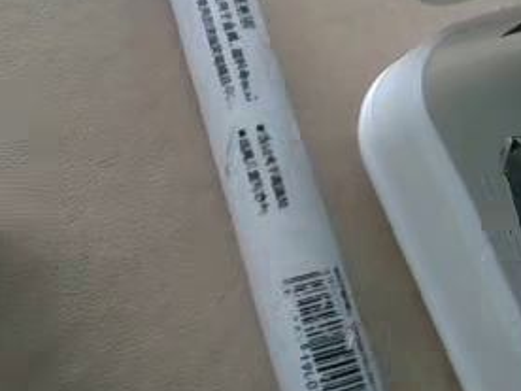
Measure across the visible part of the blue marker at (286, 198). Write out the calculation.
True size ≈ 1.3 cm
Edge pixels: (232, 214), (317, 190)
Size in the image = √((317 - 232)² + (214 - 190)²) = 88 px
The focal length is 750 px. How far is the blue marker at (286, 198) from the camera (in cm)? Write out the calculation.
Distance from the camera = focal length × true size / size in the image = 750 × 1.3 / 88 = 11.1 cm
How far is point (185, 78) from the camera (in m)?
0.127
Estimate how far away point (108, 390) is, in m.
0.099
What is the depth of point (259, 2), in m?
0.126
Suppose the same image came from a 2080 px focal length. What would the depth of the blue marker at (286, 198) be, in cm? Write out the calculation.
Distance from the camera = focal length × true size / size in the image = 2080 × 1.3 / 88 = 30.7 cm
